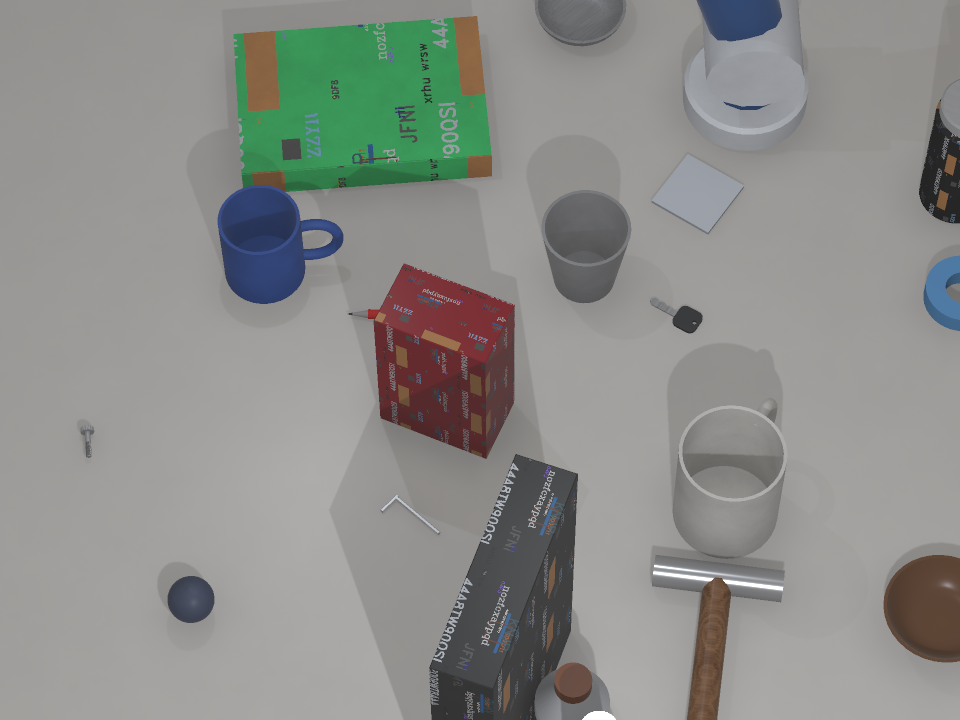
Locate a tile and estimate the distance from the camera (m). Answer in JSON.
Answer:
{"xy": [697, 194], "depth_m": 2.856}

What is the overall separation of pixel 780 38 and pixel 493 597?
680 millimetres

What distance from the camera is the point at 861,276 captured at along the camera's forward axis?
110.90 inches

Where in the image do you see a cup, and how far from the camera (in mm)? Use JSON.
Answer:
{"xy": [585, 243], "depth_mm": 2819}

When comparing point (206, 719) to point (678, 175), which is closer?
point (206, 719)

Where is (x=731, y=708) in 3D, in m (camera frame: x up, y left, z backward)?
(-0.291, -0.210, -2.612)

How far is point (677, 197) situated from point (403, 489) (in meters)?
0.39

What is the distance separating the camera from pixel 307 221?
276.1 cm

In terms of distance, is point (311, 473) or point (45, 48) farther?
point (45, 48)

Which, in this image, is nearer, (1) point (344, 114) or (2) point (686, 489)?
(2) point (686, 489)

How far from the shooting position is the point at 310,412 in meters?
2.75

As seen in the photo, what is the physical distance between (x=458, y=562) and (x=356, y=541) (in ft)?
0.29

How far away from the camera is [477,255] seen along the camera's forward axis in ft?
9.29

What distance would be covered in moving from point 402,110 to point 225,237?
230mm

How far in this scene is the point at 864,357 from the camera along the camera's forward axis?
2776mm

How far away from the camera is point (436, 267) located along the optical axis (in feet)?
9.27

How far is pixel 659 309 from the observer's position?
2.80m

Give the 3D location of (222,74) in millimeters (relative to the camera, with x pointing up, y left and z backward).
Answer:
(267, 241, -2929)

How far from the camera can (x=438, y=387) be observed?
2.65m
